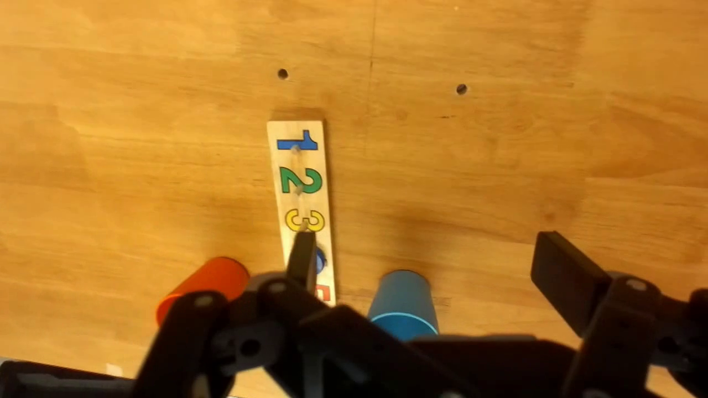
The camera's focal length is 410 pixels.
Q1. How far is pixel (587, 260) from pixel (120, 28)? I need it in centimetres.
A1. 42.6 centimeters

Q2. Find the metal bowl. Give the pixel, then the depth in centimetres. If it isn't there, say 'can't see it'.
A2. can't see it

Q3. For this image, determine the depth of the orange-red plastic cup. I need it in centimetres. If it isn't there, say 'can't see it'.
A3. 41.9 centimeters

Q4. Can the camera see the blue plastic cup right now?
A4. Yes

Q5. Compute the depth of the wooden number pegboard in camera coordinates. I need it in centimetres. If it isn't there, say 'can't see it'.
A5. 40.8 centimeters

